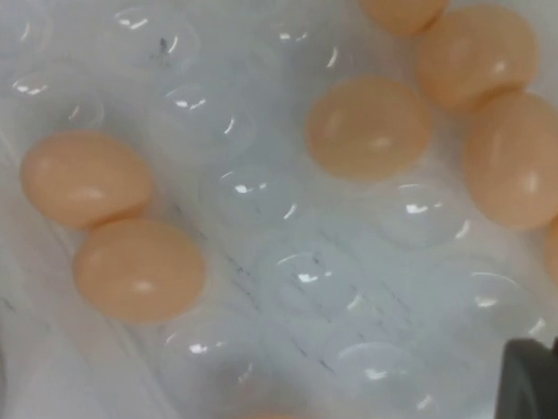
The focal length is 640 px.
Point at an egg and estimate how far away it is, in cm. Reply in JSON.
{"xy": [83, 178], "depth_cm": 27.1}
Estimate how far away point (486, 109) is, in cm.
26.6
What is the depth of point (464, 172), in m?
0.273
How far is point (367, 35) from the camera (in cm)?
30.7
